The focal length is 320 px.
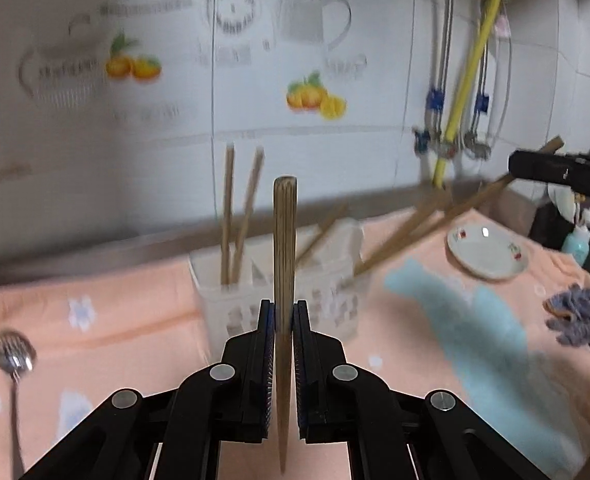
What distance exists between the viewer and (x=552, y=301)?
425mm

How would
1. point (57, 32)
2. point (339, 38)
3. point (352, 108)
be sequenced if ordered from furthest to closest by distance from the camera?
1. point (352, 108)
2. point (339, 38)
3. point (57, 32)

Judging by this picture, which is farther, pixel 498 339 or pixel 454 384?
pixel 498 339

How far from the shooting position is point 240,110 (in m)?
0.365

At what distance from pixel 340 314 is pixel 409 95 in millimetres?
387

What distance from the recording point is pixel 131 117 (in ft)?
0.999

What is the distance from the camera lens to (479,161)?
0.680 meters

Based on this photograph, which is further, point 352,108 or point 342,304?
point 352,108

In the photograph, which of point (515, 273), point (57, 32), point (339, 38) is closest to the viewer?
point (57, 32)

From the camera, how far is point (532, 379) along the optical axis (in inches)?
12.43

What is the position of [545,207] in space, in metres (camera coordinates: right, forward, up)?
(0.601, 0.581, 0.071)

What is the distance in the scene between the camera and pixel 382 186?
550 millimetres

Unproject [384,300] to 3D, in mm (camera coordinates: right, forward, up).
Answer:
(137, 466, -93)

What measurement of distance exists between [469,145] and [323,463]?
614 mm

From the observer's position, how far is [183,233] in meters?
0.380

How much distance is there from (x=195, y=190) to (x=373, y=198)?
0.291 metres

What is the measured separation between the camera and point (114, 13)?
0.233m

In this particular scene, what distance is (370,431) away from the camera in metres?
0.058

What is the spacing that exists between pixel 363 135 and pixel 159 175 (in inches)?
12.33

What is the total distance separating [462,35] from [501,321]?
0.535 meters

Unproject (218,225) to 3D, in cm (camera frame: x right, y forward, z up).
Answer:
(-9.9, 40.2, 1.8)

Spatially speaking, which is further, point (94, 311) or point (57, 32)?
point (94, 311)

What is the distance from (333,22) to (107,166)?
34.7 cm
